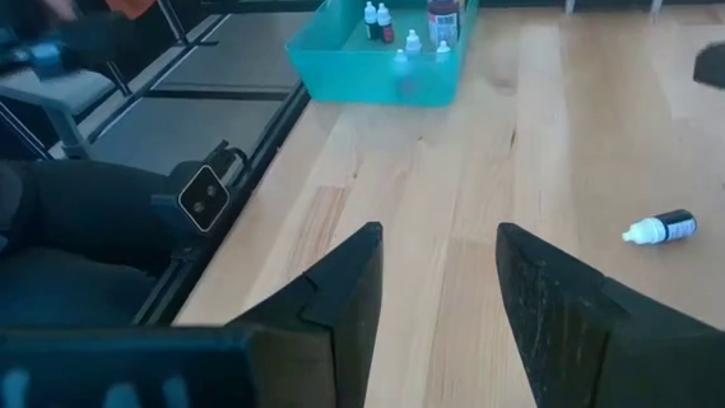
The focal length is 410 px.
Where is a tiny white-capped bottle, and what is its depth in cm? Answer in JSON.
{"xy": [674, 225], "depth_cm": 28.5}
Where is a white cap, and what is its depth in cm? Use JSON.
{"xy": [385, 18], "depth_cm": 53.3}
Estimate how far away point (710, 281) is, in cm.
27.0
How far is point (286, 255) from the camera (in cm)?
32.6
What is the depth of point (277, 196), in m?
0.374
